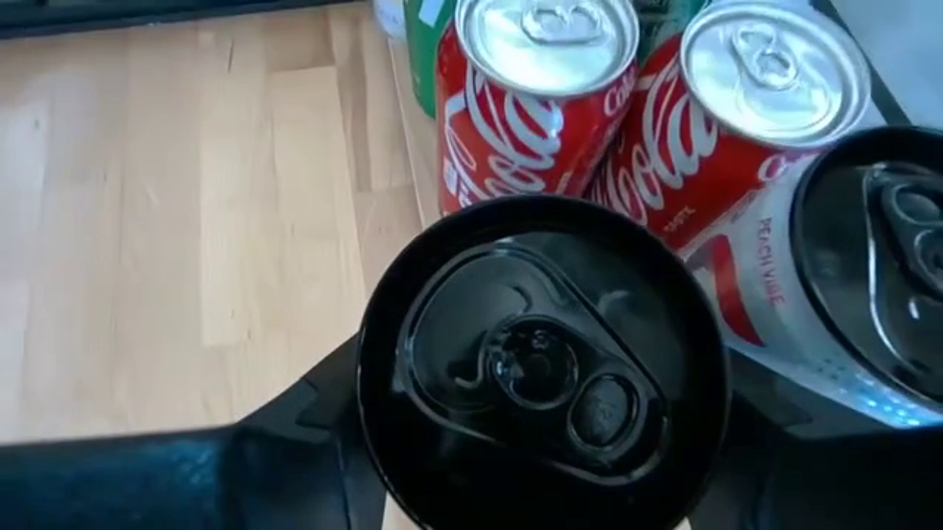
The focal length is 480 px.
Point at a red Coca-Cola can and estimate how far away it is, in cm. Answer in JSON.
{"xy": [535, 64], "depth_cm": 13.9}
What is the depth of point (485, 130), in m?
0.15
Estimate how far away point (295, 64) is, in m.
0.34
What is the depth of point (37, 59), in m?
0.33
